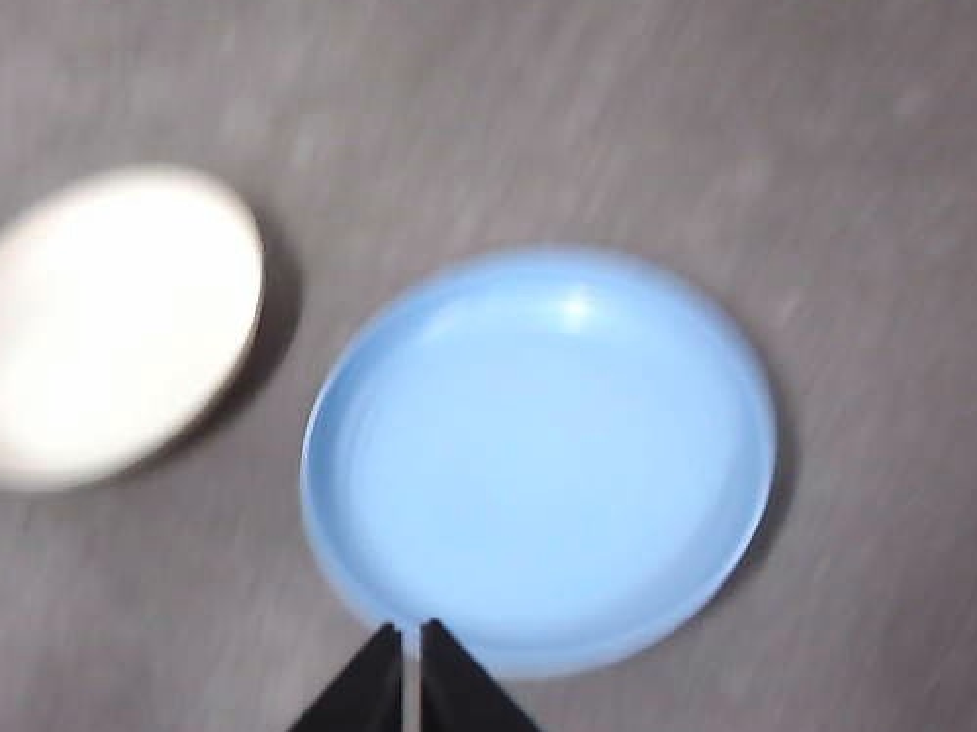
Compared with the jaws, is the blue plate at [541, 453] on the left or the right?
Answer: Right
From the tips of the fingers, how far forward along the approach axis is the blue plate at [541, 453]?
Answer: 10.5 inches
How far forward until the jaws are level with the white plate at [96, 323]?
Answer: 15.3 inches
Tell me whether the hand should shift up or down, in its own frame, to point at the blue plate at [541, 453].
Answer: Down
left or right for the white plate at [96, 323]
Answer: Left
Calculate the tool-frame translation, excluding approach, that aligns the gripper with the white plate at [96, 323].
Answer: Left by 6.9 inches, then down by 1.9 inches
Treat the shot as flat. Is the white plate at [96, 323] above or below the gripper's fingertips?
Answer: Above
